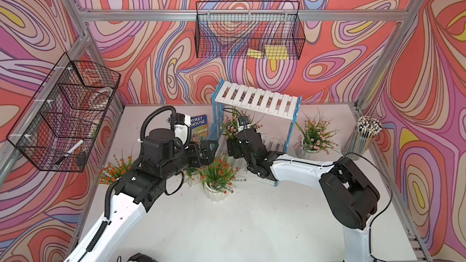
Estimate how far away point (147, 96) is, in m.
1.220
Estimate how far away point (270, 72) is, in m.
1.139
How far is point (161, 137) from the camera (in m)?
0.543
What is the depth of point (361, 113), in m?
1.270
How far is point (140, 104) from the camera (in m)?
1.256
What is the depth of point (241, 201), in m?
0.917
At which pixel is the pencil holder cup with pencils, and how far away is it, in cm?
(364, 129), 90.3 cm
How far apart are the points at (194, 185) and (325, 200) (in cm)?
53.2
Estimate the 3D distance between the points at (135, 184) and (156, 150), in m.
0.079
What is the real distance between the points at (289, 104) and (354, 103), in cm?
60.3
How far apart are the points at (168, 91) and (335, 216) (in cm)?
91.5
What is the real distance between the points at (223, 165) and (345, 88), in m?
0.776
